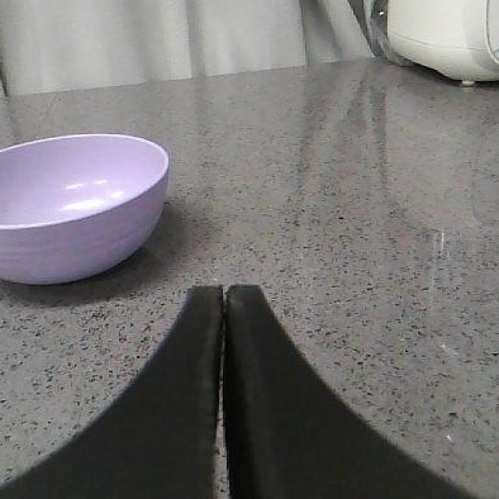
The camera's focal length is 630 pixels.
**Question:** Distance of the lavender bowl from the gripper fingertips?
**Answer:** Approx. 21.2 cm.

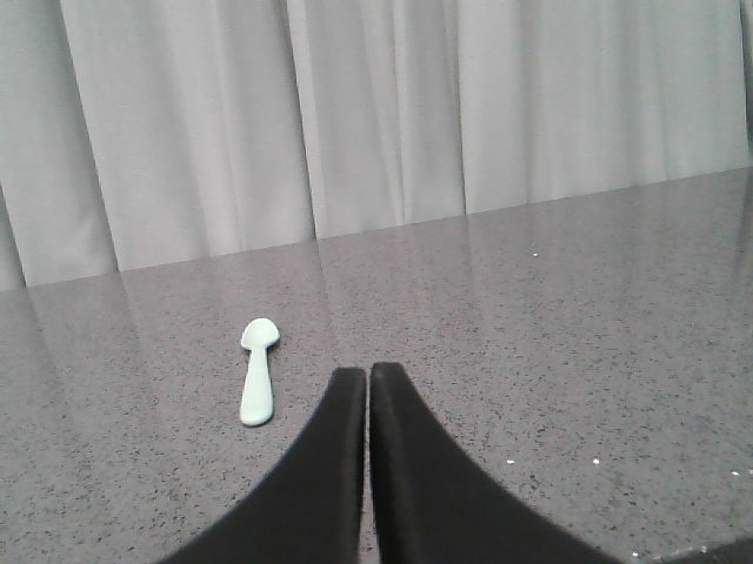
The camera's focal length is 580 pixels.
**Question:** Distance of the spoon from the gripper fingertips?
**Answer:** Approx. 39.2 cm.

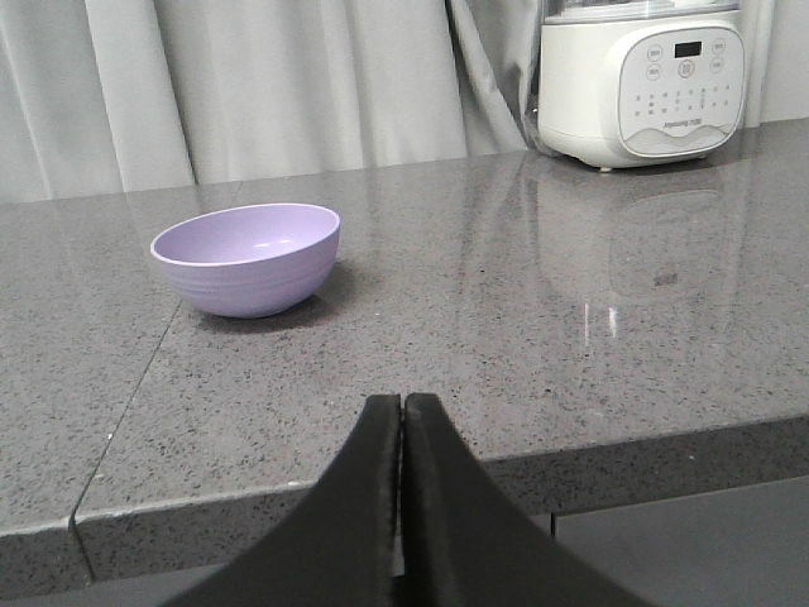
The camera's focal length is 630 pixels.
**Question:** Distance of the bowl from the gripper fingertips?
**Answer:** Approx. 29.7 cm.

